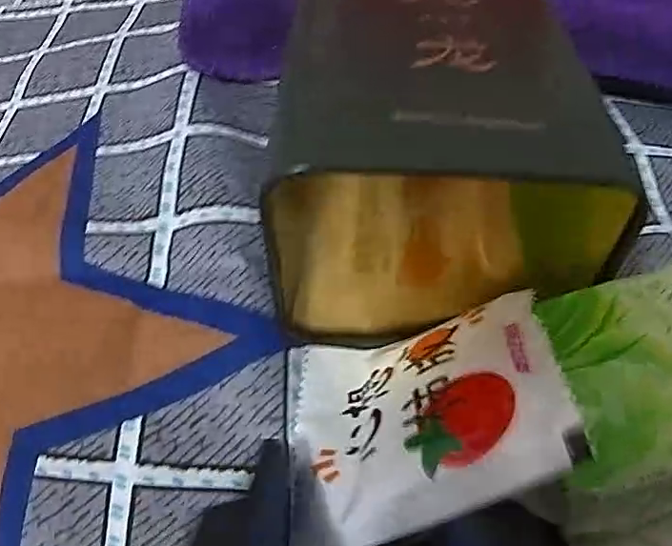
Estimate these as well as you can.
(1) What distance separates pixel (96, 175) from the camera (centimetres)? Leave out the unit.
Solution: 19.0
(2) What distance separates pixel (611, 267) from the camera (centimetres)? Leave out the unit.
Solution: 12.5
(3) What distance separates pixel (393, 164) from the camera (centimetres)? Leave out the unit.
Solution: 10.5
